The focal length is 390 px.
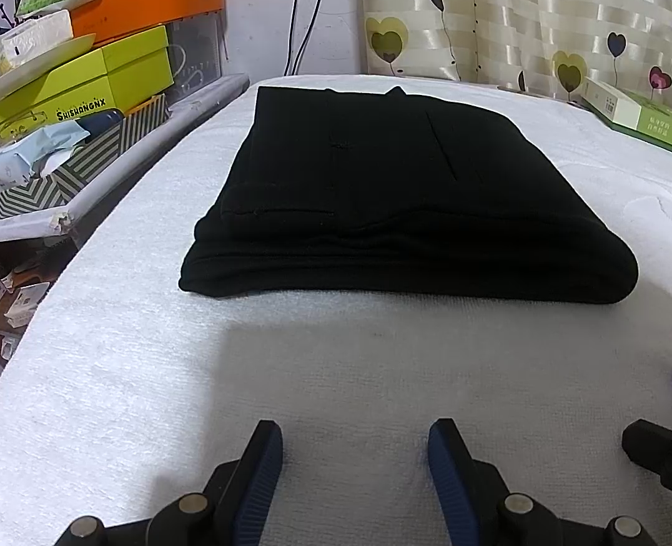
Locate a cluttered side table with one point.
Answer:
(16,170)

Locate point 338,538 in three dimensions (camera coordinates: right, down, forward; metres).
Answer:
(0.000, 0.077, 0.093)

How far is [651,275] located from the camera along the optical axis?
171 millimetres

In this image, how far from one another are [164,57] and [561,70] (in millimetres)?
615

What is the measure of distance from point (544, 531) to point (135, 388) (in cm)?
14.7

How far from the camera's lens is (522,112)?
37.7 cm

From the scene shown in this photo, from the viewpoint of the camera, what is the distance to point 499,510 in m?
0.065

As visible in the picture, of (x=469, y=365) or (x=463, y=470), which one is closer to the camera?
(x=463, y=470)

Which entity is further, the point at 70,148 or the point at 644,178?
the point at 70,148

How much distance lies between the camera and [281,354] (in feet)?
0.472

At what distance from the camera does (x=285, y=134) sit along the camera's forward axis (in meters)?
0.224

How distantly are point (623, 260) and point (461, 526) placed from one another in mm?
142

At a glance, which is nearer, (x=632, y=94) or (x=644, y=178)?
(x=644, y=178)

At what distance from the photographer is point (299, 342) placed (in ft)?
0.486

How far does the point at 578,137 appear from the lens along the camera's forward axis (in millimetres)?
329

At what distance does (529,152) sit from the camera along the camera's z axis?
0.742 feet

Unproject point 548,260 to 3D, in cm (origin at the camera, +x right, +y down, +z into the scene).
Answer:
(8.9, -0.8, 14.5)

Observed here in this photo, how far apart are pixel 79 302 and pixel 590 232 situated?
252 millimetres
